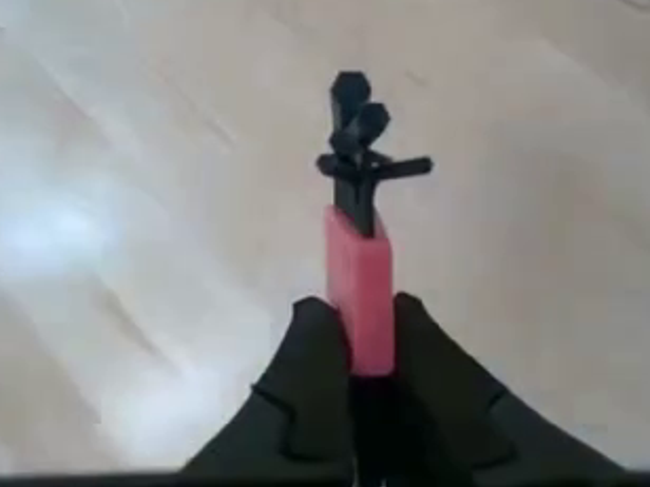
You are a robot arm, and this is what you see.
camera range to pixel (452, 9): 0.132 m
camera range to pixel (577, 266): 0.127 m
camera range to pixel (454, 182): 0.138 m
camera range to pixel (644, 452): 0.124 m
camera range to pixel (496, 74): 0.129 m
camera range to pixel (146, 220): 0.197 m
